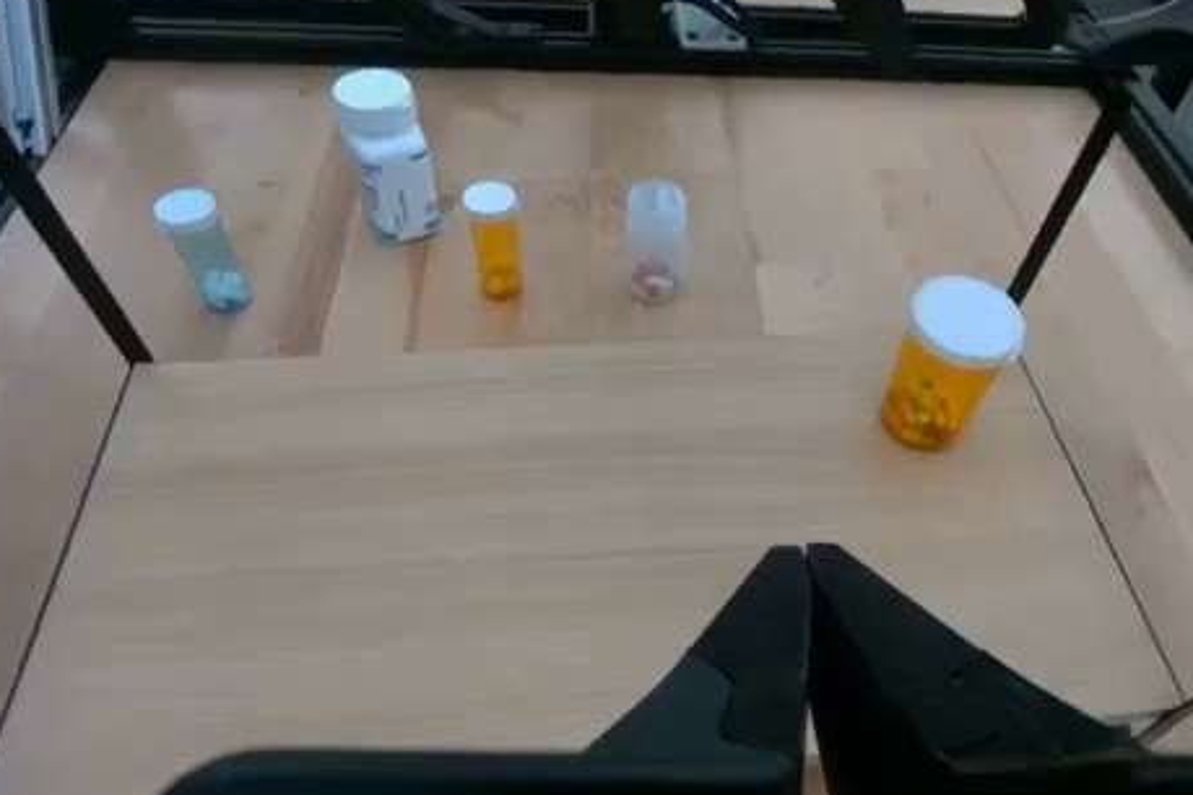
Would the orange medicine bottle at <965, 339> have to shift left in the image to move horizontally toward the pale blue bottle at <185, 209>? yes
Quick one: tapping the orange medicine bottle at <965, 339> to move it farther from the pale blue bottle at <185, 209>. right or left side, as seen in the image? left
